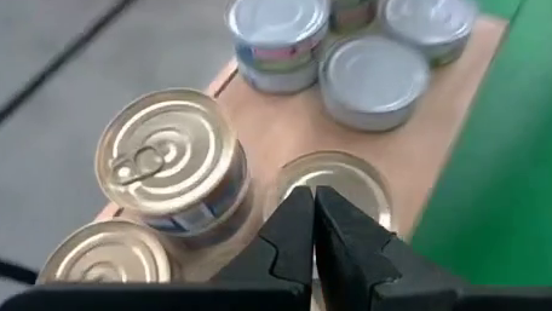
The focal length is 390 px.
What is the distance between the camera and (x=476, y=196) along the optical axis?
0.33 meters

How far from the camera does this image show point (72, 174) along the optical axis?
1.39 meters

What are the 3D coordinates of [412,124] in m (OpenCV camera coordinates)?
(0.113, -0.026, 0.324)

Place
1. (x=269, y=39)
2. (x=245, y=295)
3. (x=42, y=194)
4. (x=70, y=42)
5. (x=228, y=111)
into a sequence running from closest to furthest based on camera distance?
(x=245, y=295), (x=269, y=39), (x=228, y=111), (x=42, y=194), (x=70, y=42)

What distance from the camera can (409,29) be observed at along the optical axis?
33.5 centimetres

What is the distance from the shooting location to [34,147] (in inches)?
57.97

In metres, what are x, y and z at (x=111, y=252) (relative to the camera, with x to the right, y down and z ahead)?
(-0.105, 0.062, 0.255)

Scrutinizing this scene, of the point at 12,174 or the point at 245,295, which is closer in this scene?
the point at 245,295

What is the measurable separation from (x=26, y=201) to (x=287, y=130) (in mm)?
1362

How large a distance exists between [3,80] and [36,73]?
15.0 cm

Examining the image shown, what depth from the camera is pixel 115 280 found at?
0.811ft

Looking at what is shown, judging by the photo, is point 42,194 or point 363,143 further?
point 42,194

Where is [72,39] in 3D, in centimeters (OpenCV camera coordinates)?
(-91.9, -52.4, 174.2)

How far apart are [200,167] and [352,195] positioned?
0.10m

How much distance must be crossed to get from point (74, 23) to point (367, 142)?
1885 mm

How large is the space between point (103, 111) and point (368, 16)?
4.516 feet

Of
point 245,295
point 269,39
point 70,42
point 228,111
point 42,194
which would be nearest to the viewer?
point 245,295

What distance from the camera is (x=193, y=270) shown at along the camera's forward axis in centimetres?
26.2

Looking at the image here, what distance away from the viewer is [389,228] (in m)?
0.25

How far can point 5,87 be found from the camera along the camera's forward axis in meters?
1.64

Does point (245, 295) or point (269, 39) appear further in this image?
point (269, 39)

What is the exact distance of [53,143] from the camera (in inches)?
57.80

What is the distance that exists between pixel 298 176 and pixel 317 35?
0.12 meters
